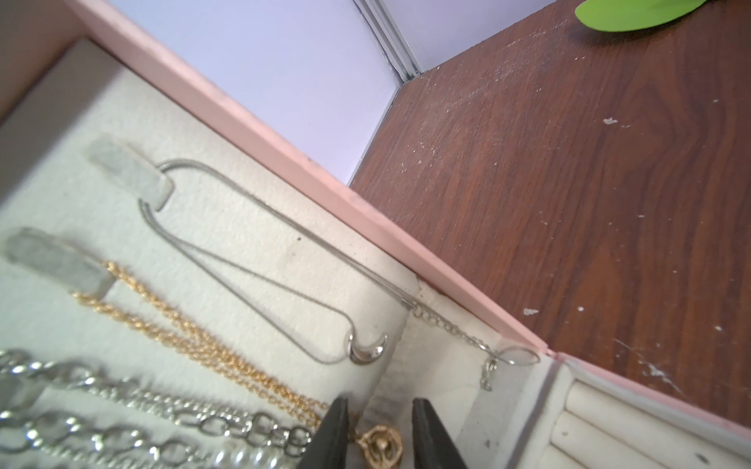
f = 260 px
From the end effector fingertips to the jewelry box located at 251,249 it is 7 cm.
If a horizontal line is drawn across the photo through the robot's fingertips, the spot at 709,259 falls above it.
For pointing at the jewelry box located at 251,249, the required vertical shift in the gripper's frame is up.
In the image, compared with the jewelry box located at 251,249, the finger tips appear lower.
